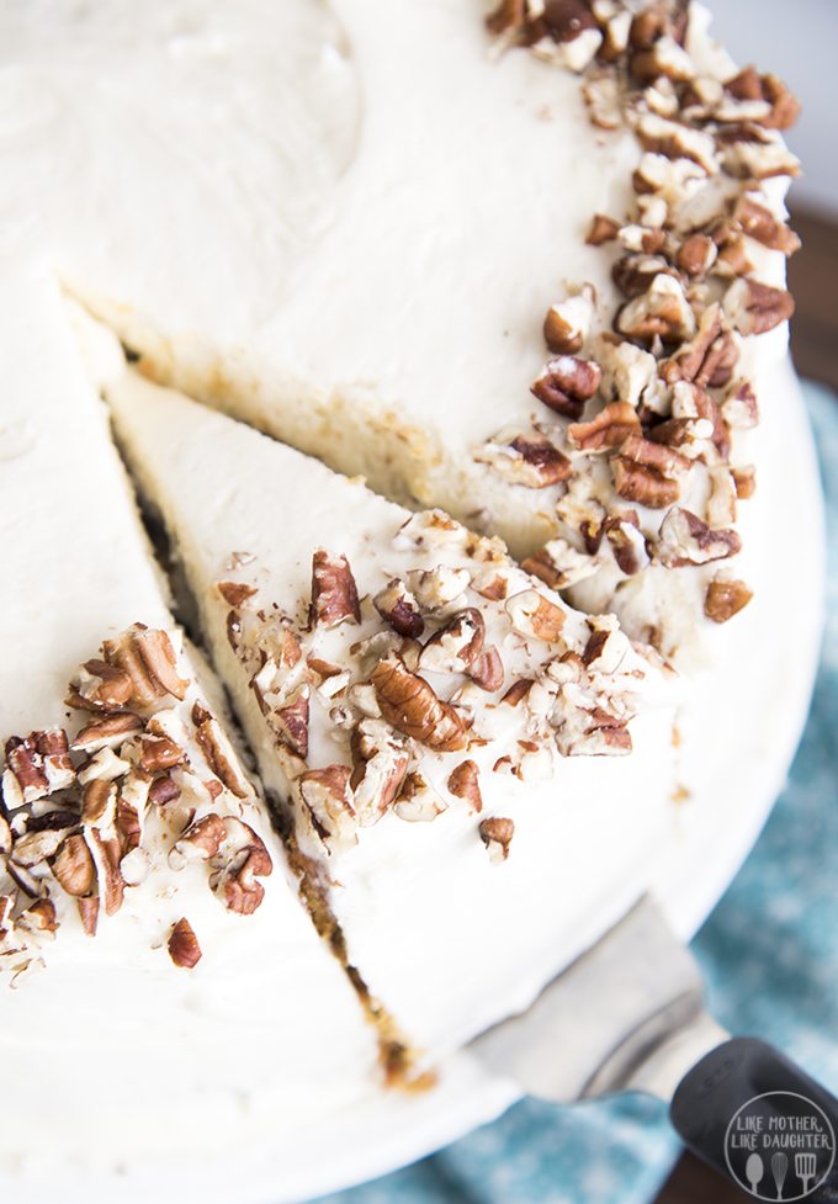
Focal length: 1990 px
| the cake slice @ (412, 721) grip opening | 0.07 m |
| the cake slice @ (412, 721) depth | 0.33 m |
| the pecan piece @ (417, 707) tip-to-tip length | 0.02 m |
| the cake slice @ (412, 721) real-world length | 0.13 m |
